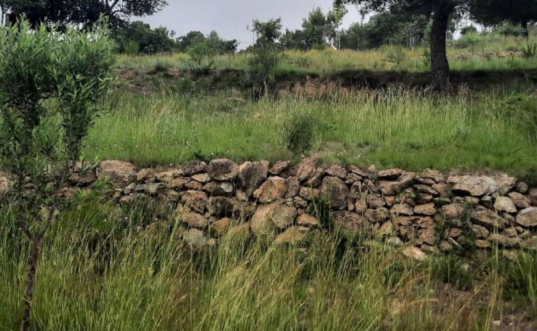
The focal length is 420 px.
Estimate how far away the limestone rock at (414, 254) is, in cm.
475.0
